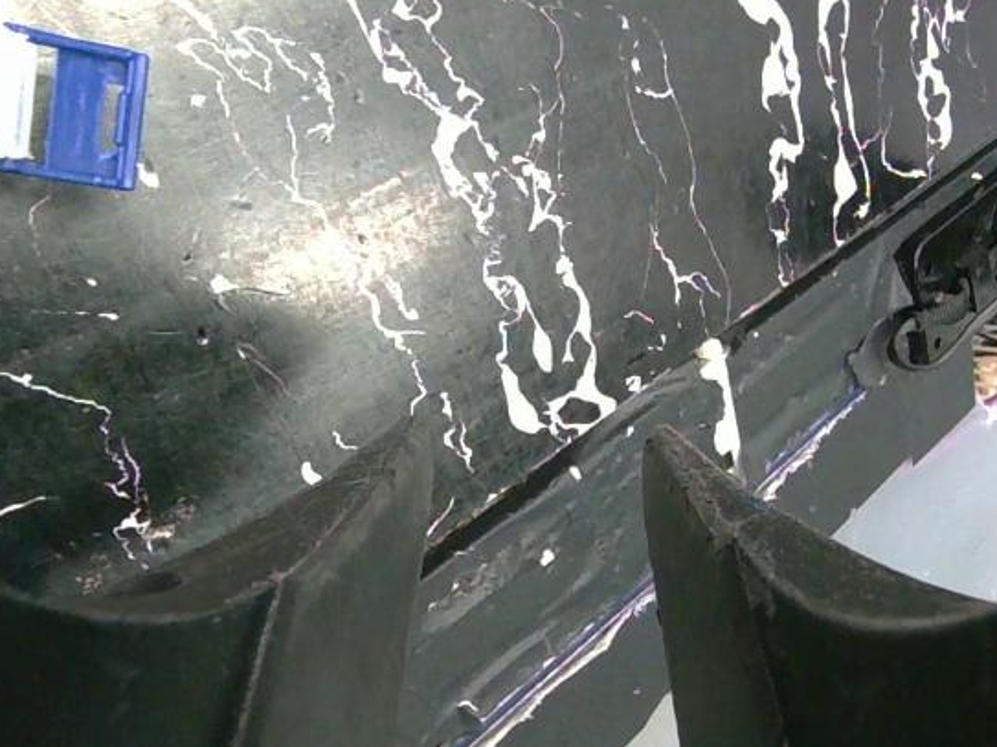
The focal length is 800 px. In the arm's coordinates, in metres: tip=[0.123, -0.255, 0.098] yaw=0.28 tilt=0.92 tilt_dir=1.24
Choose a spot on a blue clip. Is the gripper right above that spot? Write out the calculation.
Blue clip: pixel (85, 112)
Where the gripper would land: (350, 363)
Offset right in the image ~ -0.063 m
Offset up in the image ~ 0.060 m
Image right, in the arm's axes = (cos(yaw), sin(yaw)) = (cos(0.28), sin(0.28)) = (0.961, 0.276)
Image up, in the arm's axes = (-sin(yaw), cos(yaw)) = (-0.276, 0.961)
Move = offset right * image right + offset up * image up = -0.063 * (0.961, 0.276) + 0.060 * (-0.276, 0.961) = (-0.077, 0.040) m
New position = tip + move = (0.123, -0.255) + (-0.077, 0.040) = (0.046, -0.215) m
Distance to move = sqrt((-0.077)**2 + 0.040**2) = 0.087 m
Lined up (within 0.02 m)? 0.087 >= 0.02, so no
